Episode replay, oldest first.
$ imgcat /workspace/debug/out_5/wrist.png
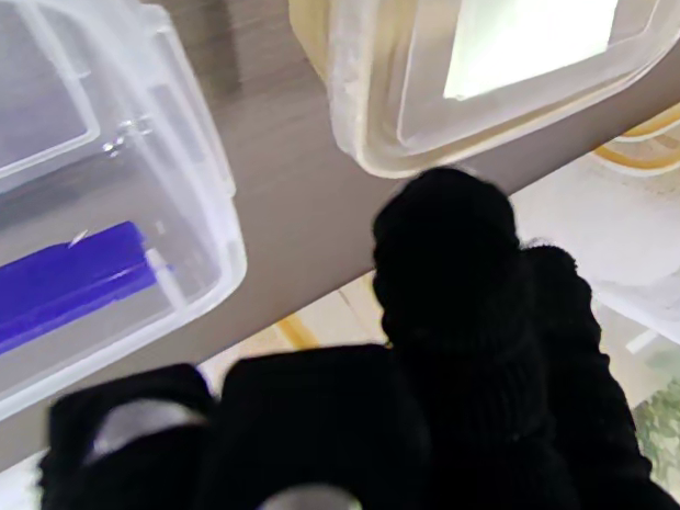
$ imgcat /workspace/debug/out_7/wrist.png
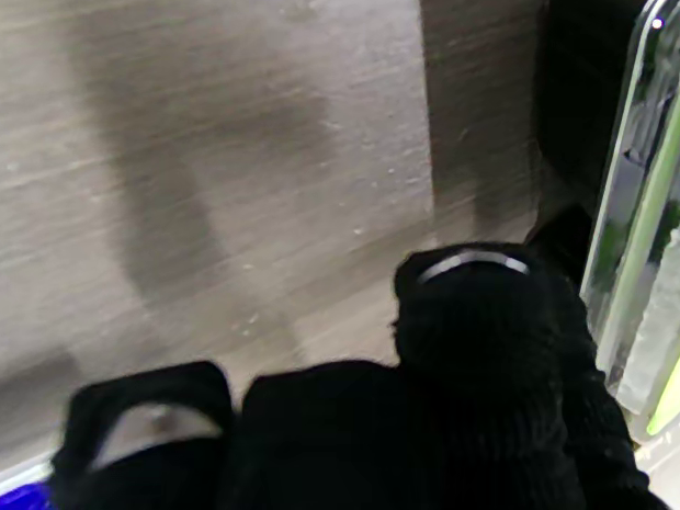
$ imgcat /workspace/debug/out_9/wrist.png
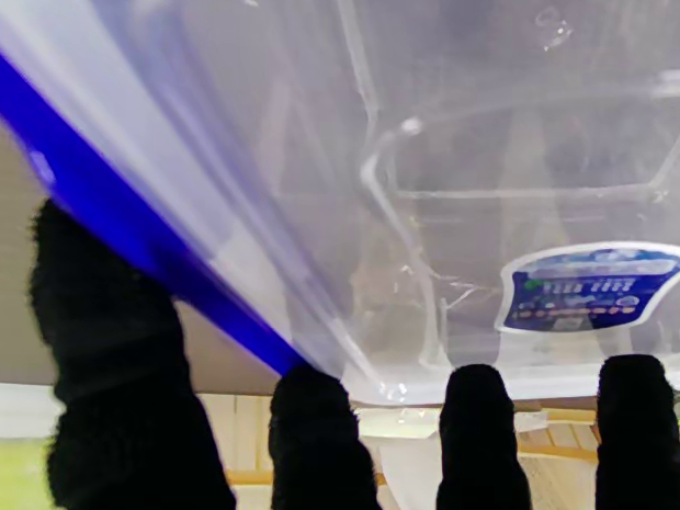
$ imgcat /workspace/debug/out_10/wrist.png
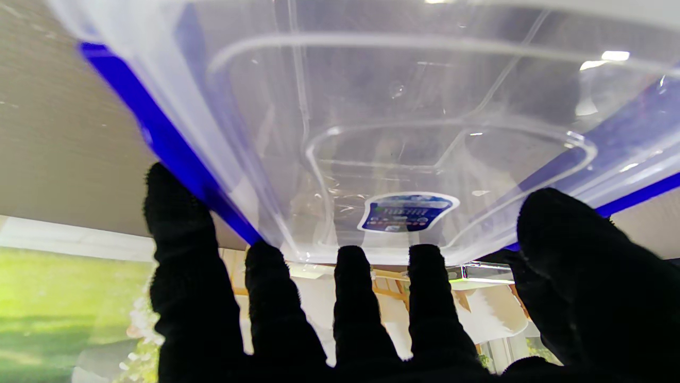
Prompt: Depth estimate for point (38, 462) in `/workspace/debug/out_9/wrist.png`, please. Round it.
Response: 47 centimetres

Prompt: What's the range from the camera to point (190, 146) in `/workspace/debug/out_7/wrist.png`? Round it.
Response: 11 centimetres

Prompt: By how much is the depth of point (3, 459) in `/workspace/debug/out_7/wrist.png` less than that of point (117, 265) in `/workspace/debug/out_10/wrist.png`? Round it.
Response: 27 centimetres

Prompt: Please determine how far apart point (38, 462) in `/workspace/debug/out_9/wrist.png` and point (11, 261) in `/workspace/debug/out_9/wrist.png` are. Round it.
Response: 26 centimetres

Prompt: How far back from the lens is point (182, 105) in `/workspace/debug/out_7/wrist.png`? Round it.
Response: 11 centimetres

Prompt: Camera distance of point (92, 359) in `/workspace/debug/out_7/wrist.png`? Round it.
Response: 13 centimetres

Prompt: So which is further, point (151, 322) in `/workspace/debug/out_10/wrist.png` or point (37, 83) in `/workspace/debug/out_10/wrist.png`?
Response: point (151, 322) in `/workspace/debug/out_10/wrist.png`

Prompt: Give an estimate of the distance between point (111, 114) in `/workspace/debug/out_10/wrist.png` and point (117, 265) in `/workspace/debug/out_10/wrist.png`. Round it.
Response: 35 centimetres

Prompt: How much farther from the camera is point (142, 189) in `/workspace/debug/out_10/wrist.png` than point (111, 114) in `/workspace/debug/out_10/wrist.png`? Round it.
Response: 9 centimetres

